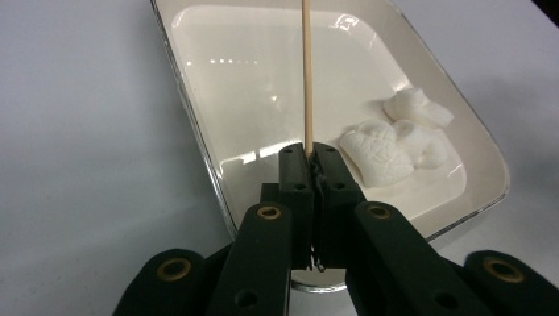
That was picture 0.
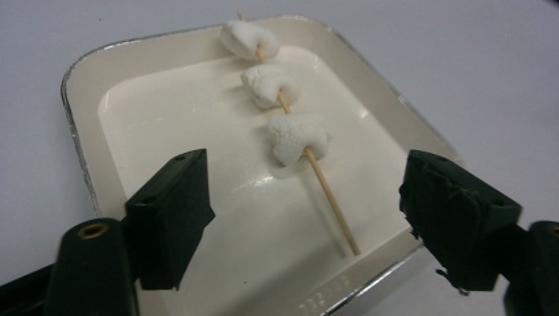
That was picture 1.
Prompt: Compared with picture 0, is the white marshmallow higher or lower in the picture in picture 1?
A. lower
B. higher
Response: B. higher

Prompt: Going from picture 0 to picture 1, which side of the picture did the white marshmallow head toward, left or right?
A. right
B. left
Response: B. left

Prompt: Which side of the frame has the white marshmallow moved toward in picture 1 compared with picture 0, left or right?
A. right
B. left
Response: B. left

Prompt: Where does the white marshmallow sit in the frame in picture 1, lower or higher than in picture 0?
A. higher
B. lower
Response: A. higher

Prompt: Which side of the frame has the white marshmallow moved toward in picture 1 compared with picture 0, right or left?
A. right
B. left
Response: B. left

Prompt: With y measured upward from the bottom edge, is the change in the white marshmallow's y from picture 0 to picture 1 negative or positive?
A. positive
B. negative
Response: A. positive

